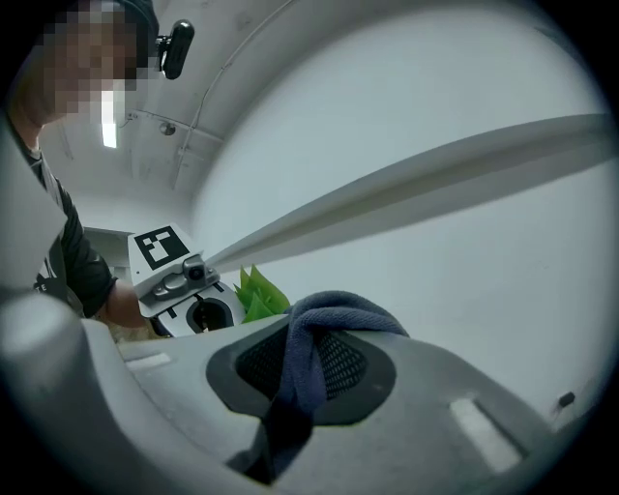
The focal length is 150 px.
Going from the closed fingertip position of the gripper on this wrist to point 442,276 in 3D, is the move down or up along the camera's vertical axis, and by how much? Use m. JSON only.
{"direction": "down", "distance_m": 0.052}

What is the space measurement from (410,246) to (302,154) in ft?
1.92

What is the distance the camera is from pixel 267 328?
0.08m

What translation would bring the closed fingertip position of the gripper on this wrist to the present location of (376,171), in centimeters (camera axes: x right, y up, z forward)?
(21.7, 27.6, 28.9)

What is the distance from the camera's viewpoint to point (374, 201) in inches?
21.50

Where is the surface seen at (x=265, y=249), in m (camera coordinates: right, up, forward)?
(-0.291, -0.038, 0.978)

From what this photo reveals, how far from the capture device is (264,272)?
967mm

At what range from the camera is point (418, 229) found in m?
0.44

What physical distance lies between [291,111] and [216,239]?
117.7cm

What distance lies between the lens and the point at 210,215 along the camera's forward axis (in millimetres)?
1415

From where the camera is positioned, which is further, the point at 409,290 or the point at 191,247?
the point at 409,290

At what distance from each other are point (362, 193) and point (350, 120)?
29.9 centimetres

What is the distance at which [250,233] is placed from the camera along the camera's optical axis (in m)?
0.81

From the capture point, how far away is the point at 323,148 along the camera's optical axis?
524 millimetres

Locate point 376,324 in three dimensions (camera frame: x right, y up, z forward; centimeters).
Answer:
(4.0, -4.7, 7.5)

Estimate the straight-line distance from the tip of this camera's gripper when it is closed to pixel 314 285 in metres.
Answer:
0.61

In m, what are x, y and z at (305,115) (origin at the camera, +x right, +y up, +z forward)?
(-0.015, 0.675, 0.617)

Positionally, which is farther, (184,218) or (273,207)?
(184,218)

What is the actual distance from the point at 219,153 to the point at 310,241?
6.324 ft

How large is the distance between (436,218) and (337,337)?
21.73 inches

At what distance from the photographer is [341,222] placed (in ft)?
2.08

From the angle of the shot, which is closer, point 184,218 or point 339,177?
point 339,177

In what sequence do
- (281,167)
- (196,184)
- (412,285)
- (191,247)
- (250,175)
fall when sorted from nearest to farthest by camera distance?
(191,247)
(412,285)
(281,167)
(250,175)
(196,184)

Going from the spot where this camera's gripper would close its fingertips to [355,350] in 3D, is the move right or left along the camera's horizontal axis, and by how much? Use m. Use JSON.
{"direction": "right", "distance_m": 0.031}

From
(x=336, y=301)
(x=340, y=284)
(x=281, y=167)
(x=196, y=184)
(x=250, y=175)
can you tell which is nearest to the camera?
(x=336, y=301)

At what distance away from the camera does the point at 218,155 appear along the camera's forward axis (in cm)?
162.9

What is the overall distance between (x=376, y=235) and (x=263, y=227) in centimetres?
54.1
